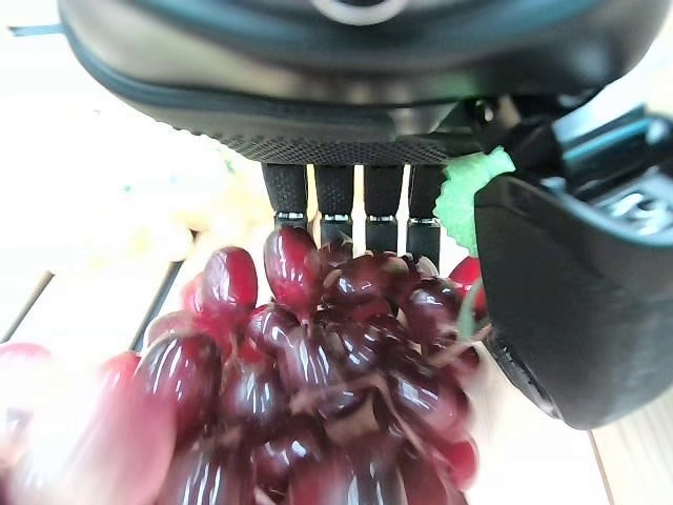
Along the viewing direction, how far away is the point at column 357, row 440? A rough figure will do. Answer in a sentence. The estimated depth of the point at column 357, row 440 from the camera is 7 cm.
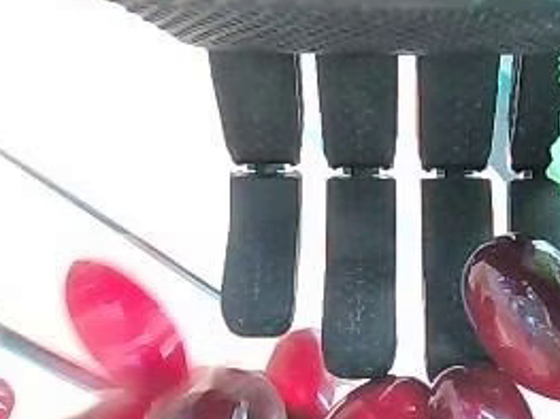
Along the viewing direction, how far away is the point at column 280, row 309? A rough figure will do. Answer in a sentence. The estimated depth of the point at column 280, row 309 from the camera is 14 cm.
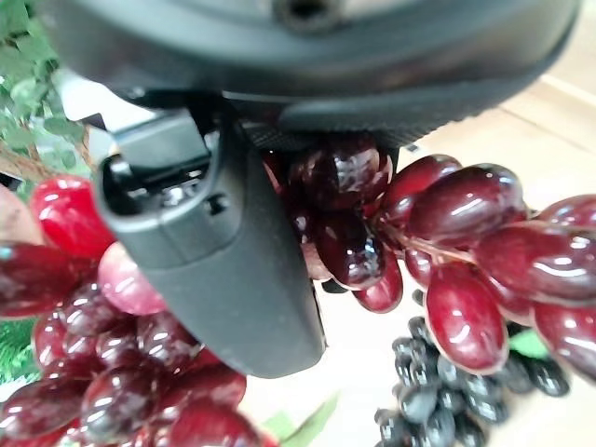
Along the viewing direction, how far away is the point at column 487, row 282? A rough figure will do. Answer in a sentence. The estimated depth of the point at column 487, row 282 from the camera is 8 cm.
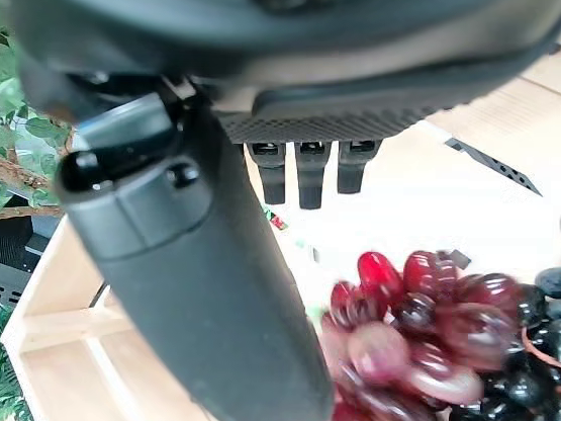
Along the viewing direction, how far away is the point at column 334, row 93? A rough figure will do. Answer in a sentence. The estimated depth of the point at column 334, row 93 from the camera is 6 cm.
